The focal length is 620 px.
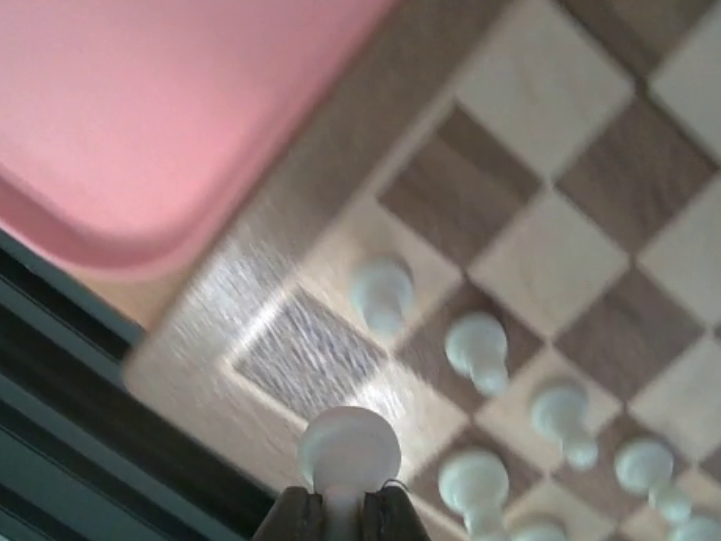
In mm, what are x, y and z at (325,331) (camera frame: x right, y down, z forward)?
(-9, 16, 162)

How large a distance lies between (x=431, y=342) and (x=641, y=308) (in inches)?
2.18

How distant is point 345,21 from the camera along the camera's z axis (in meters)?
0.16

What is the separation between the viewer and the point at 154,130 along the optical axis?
16.6 cm

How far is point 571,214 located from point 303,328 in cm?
7.4

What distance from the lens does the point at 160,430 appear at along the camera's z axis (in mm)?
213

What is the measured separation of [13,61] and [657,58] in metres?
0.16

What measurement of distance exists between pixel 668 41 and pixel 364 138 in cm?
7.2

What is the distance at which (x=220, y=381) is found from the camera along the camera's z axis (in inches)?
6.54

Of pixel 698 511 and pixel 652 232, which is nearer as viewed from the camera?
pixel 652 232

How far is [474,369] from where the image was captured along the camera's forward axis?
0.14 m

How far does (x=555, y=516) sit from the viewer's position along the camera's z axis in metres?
0.18

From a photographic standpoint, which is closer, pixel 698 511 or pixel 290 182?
pixel 290 182

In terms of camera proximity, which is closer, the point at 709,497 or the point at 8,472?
the point at 709,497

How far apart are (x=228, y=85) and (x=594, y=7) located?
0.297ft

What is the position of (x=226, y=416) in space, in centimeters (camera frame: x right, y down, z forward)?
(-3.8, 4.1, 16.9)

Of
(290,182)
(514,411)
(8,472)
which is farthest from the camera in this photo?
(8,472)

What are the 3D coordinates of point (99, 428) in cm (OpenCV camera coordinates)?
(-8.9, 5.4, 20.3)

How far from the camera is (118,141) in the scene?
16.7cm

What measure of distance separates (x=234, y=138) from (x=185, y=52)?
0.03 m

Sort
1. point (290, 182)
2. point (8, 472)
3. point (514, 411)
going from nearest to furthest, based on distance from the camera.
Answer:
point (290, 182) < point (514, 411) < point (8, 472)

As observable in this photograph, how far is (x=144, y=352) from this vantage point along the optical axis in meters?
0.16

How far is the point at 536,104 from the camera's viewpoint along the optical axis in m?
0.15
